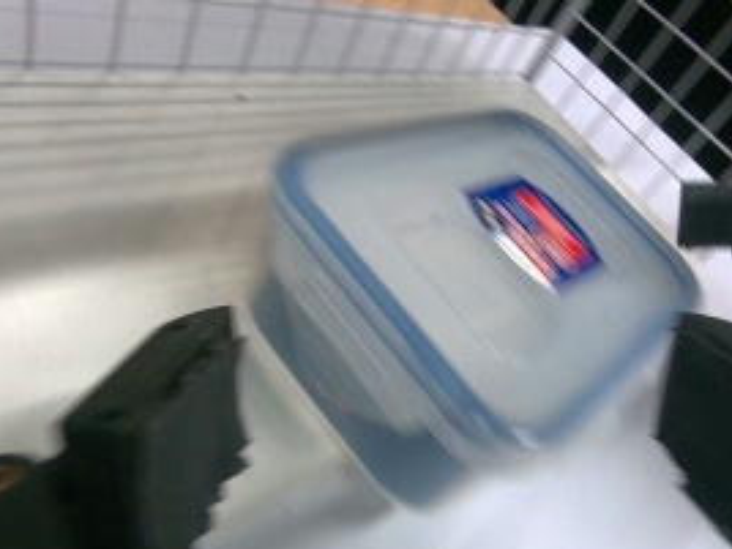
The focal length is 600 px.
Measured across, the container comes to 90 millimetres.
